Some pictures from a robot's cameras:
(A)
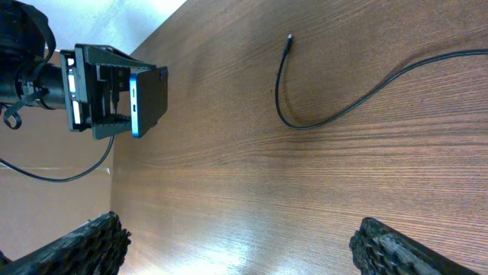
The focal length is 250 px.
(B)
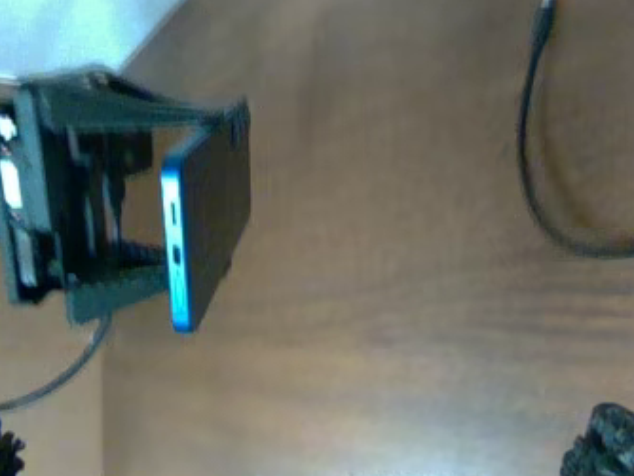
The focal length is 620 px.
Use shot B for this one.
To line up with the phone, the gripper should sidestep left.
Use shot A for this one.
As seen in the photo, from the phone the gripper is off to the right.
